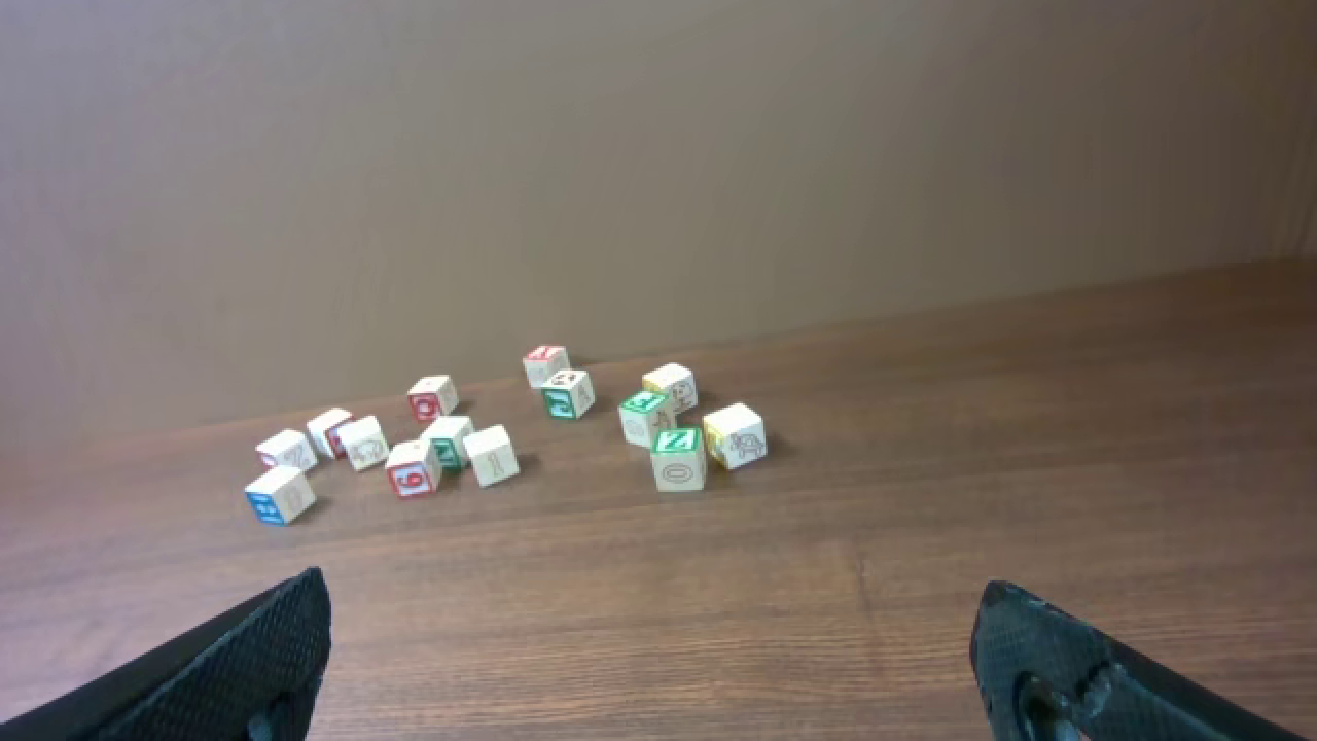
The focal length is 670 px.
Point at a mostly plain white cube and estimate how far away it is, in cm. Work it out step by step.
Position in the image: (490, 451)
Edge pixels: (483, 430), (500, 481)
Apparent size = sqrt((500 - 483)^2 + (481 - 430)^2) = 54 px
Actual size: about 3.9 cm
Distance from the camera = focal length * actual size / apparent size = 670 * 3.9 / 54 = 48.4 cm
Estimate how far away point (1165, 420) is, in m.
0.402
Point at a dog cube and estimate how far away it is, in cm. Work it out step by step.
Position in the image: (280, 497)
Edge pixels: (268, 472), (292, 520)
Apparent size = sqrt((292 - 268)^2 + (520 - 472)^2) = 54 px
Actual size: about 4.0 cm
Distance from the camera = focal length * actual size / apparent size = 670 * 4.0 / 54 = 49.6 cm
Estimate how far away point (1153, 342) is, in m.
0.483
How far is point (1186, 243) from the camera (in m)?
0.569
